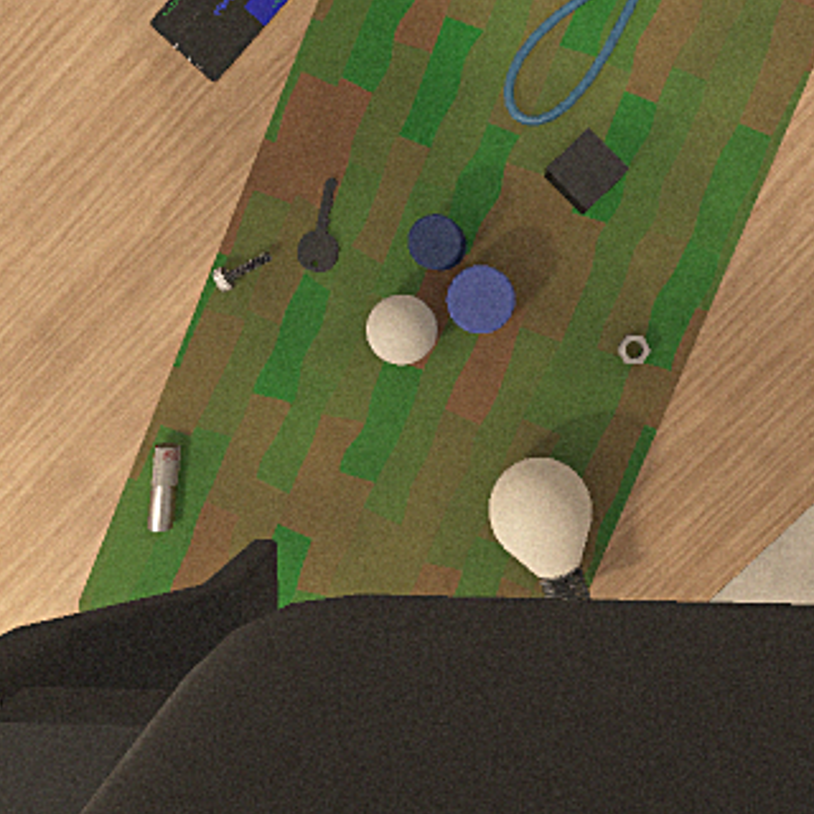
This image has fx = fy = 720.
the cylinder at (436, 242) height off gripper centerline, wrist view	Up: 2.6 in
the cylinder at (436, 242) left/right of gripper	Left
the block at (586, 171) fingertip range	11.5 in
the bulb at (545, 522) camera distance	14.7 in
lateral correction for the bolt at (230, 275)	Left
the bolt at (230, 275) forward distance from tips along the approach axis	11.6 in
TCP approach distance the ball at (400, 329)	10.3 in
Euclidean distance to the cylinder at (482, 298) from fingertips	10.8 in
